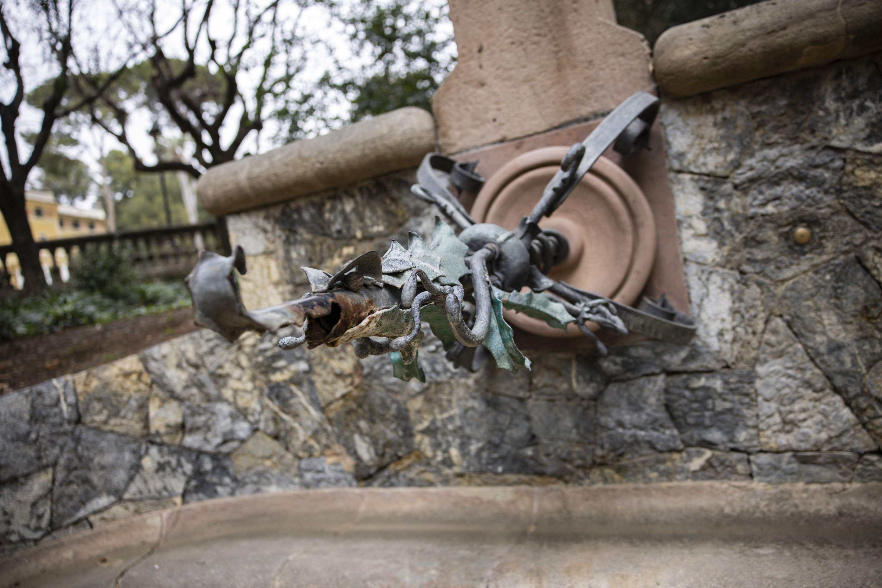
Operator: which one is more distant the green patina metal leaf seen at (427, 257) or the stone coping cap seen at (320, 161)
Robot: The more distant is the stone coping cap.
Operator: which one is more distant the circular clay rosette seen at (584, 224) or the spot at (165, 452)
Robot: The more distant is the spot at (165, 452).
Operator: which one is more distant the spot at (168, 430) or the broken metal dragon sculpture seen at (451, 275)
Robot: The more distant is the spot at (168, 430).
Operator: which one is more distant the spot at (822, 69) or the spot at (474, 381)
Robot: The more distant is the spot at (474, 381).
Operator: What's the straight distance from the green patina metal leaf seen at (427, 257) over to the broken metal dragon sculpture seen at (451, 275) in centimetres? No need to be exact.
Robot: Approximately 4 cm.
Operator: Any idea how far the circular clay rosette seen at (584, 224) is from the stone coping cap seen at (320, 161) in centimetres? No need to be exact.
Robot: Around 59 cm, point to point.
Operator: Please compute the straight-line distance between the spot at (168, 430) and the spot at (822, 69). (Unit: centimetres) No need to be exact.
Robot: Roughly 155 cm.
